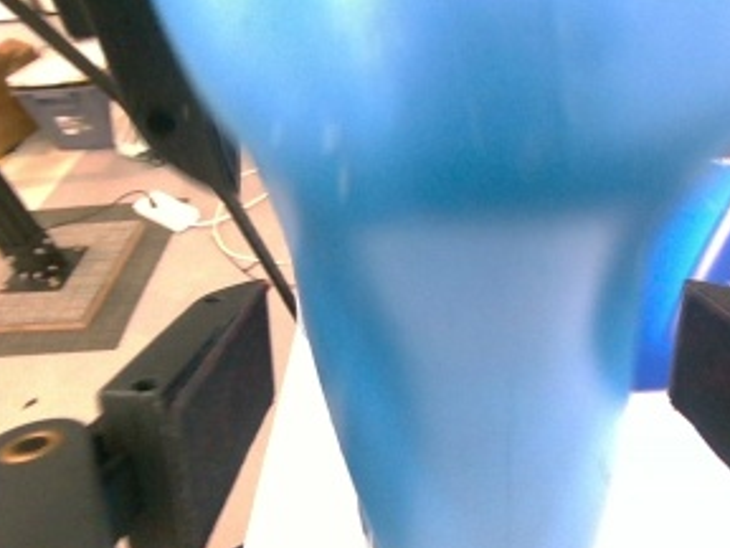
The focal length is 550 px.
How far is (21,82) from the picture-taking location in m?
1.998

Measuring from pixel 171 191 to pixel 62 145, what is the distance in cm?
61.7

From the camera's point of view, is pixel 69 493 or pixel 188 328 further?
pixel 188 328

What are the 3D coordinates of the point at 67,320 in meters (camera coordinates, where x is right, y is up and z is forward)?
(-0.731, -0.117, 1.436)

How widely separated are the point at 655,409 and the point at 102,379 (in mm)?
1251

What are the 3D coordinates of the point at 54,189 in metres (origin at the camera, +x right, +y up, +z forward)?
(-1.031, 0.284, 1.951)

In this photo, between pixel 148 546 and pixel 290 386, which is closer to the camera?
pixel 148 546

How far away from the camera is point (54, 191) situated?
1941mm

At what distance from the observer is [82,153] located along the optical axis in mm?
2135

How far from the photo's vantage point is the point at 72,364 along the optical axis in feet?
4.399

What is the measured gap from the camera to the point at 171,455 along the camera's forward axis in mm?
68

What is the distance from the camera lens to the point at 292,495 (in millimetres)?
317

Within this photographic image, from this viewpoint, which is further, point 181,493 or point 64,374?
point 64,374

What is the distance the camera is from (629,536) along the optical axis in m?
0.265

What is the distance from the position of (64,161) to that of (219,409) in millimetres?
2325

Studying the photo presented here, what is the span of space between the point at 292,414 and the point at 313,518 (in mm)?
71

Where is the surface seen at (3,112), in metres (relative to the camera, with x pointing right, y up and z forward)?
(-1.366, 0.613, 2.241)

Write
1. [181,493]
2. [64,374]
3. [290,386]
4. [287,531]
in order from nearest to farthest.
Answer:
[181,493] < [287,531] < [290,386] < [64,374]

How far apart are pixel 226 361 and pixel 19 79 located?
234.7 cm

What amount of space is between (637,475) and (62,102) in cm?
221.6

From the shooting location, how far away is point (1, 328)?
4.767ft

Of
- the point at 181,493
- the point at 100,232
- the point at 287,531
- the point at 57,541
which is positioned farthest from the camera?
the point at 100,232

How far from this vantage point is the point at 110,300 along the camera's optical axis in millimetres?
1490
